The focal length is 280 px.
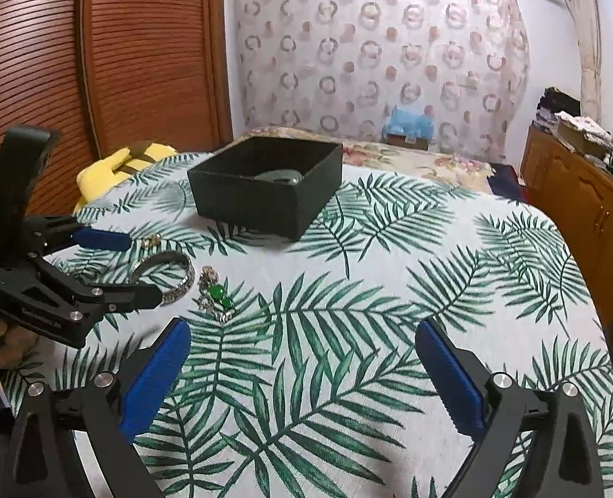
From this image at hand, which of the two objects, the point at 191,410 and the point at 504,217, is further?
the point at 504,217

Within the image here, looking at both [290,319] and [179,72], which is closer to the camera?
[290,319]

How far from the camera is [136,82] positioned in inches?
30.76

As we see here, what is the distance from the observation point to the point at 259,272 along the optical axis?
225mm

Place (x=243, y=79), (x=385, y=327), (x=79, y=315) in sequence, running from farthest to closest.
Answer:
(x=243, y=79) → (x=385, y=327) → (x=79, y=315)

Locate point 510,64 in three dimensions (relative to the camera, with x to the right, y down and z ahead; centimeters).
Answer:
(147.4, -131.2, 126.0)

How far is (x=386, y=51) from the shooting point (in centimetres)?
160.1

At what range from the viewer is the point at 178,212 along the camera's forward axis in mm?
309

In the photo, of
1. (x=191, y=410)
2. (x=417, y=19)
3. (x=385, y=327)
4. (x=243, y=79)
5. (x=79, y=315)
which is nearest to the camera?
(x=79, y=315)

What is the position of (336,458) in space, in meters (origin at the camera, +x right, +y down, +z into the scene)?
(0.016, 0.107, 0.112)

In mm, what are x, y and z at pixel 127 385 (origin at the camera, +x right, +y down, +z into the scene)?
(-52, 40, 61)

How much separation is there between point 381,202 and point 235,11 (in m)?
2.450

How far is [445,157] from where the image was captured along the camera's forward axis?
4.061 ft

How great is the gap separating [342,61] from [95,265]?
2135mm

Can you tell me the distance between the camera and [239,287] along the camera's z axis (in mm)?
213

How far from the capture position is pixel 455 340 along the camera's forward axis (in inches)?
6.47

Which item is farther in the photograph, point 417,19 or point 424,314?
point 417,19

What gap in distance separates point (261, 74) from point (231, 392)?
2.404 meters

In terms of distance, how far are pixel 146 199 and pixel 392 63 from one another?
2.024 metres

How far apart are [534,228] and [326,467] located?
349mm

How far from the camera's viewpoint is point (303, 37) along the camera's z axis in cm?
169.0

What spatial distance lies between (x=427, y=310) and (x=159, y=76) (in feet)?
4.097

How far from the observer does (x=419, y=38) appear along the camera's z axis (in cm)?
145.5
